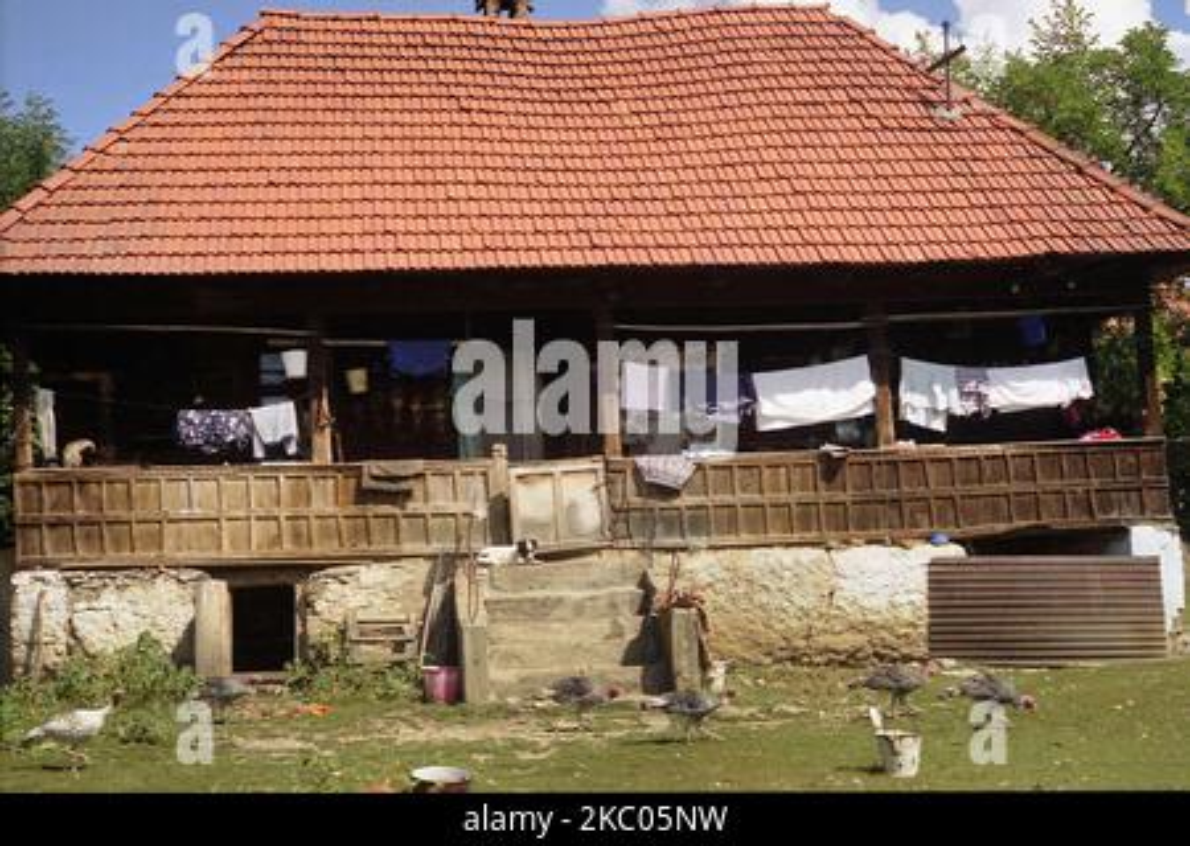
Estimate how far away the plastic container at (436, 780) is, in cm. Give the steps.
Edges: (409, 778), (471, 778)
Real span ≈ 38.8 cm
Span in pixels = 471 − 409 = 62 px
Focal length ≈ 1250 px
Distance from the camera = focal length × real span / span in pixels = 1250 × 38.8 / 62 = 782.3 cm
